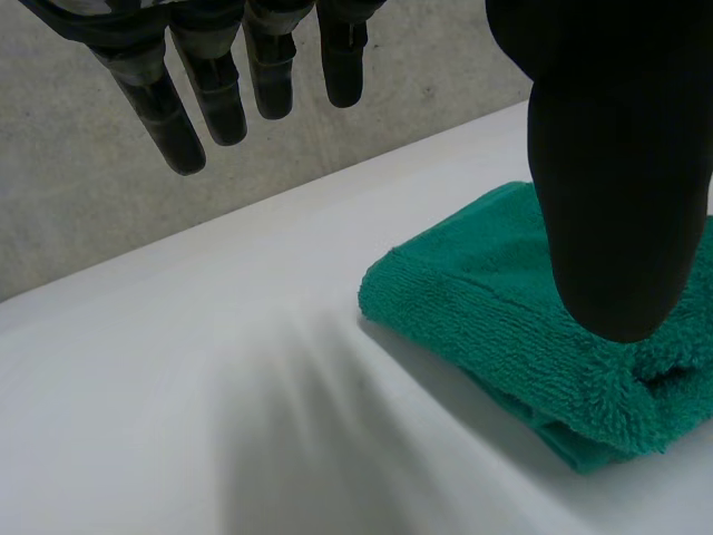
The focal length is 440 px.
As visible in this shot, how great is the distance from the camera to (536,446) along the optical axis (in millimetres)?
199

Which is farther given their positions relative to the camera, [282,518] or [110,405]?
[110,405]

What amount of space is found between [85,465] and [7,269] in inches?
20.10

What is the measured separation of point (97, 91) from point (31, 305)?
0.987 ft

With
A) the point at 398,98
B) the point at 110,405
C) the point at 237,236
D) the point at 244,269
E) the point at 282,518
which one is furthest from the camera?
the point at 398,98

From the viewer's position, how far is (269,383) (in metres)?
0.286

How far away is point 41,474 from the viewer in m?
0.267

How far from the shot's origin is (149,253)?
0.629 metres

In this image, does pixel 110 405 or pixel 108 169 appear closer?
pixel 110 405

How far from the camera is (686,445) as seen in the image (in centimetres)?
18.3

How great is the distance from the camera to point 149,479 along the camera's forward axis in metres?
0.239

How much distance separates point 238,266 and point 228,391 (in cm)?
21.3

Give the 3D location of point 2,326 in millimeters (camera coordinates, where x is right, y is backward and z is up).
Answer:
(-440, -537, -68)

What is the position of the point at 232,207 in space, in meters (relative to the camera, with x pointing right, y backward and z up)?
(-0.203, -0.708, 0.103)

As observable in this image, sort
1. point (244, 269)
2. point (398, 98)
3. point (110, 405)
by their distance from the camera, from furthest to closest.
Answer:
point (398, 98), point (244, 269), point (110, 405)

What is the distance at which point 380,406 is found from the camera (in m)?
0.243

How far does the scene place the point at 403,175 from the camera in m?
0.612

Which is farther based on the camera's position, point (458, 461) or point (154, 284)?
point (154, 284)

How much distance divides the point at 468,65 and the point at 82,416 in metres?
0.764

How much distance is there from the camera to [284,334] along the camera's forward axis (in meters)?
0.332

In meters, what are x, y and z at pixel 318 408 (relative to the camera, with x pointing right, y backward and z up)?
(-0.023, -0.254, -0.080)

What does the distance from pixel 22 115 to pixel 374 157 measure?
509mm

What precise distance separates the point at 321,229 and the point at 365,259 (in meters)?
0.120
